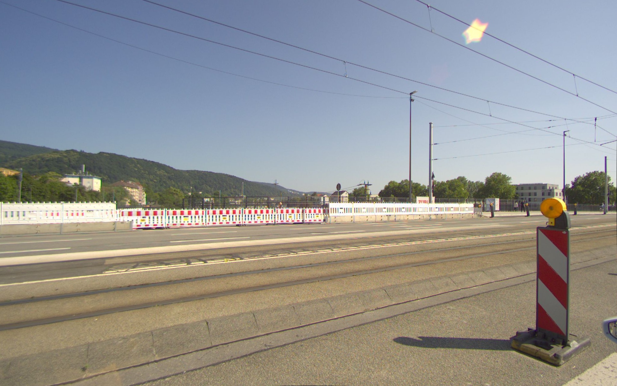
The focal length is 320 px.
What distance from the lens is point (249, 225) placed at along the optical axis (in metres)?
18.6

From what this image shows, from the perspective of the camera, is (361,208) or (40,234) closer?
(40,234)

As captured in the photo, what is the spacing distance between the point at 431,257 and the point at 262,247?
4.26 metres

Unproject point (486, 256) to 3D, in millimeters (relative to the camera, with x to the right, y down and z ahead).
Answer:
(3940, 1315, 7111)

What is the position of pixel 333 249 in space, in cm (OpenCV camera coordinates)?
(56, 132, 801)

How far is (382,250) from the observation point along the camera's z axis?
7.92 meters

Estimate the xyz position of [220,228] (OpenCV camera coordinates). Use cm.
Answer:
(-479, 167, 1677)

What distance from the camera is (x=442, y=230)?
13.2m

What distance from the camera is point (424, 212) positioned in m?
28.0

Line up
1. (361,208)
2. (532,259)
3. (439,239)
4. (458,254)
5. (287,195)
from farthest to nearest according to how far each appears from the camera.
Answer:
(287,195) > (361,208) > (439,239) > (458,254) > (532,259)

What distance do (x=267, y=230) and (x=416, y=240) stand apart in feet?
26.0

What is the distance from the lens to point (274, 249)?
8.28 meters

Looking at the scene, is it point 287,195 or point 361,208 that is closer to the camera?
point 361,208

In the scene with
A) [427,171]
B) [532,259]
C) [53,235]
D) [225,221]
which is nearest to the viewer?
[532,259]

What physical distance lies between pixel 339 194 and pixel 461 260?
27.1 m

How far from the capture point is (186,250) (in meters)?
8.10

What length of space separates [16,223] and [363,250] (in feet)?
51.9

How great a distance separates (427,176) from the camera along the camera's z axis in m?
33.9

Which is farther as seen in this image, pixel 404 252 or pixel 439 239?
pixel 439 239

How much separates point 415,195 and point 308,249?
33947 millimetres

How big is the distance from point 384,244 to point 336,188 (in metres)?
18.5

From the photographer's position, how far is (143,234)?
13.5 m

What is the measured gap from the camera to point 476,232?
1246cm
